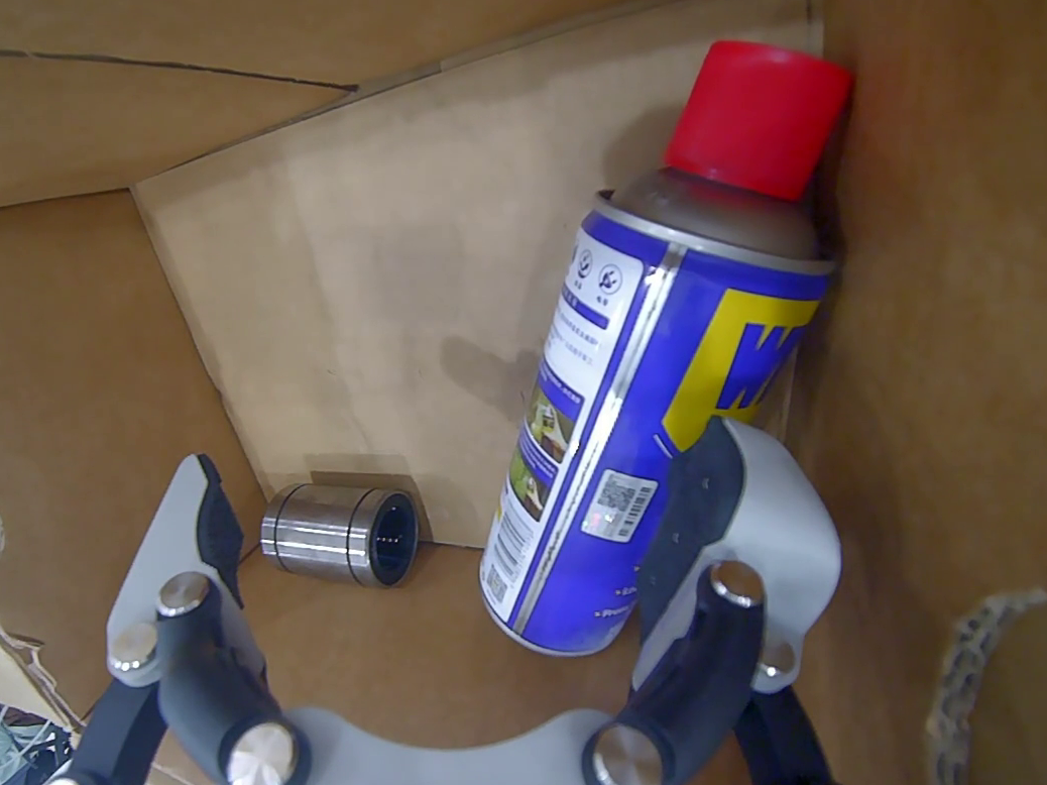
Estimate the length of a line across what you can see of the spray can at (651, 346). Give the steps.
Real size ~ 19.0 cm
Edge pixels: (492, 616), (821, 60)
Size in the image = sqrt((821 - 492)**2 + (616 - 60)**2) = 646 px
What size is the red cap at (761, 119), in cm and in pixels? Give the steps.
Real size ~ 3.1 cm
Edge pixels: (692, 91), (823, 144)
Size in the image = sqrt((823 - 692)**2 + (144 - 91)**2) = 141 px
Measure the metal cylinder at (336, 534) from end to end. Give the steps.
Real size ~ 8.5 cm
Edge pixels: (261, 530), (417, 540)
Size in the image = sqrt((417 - 261)**2 + (540 - 530)**2) = 156 px
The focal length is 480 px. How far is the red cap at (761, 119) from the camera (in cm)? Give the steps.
Depth = focal length * real size / size in the image = 480 * 3.1 / 141 = 10.6 cm
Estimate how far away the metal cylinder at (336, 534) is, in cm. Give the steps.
Depth = focal length * real size / size in the image = 480 * 8.5 / 156 = 26.2 cm
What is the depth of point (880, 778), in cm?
8.3
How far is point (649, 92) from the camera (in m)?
0.140
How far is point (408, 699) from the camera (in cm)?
19.8
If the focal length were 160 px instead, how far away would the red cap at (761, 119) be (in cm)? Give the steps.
Depth = focal length * real size / size in the image = 160 * 3.1 / 141 = 3.5 cm
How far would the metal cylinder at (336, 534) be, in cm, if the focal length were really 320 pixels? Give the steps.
Depth = focal length * real size / size in the image = 320 * 8.5 / 156 = 17.4 cm
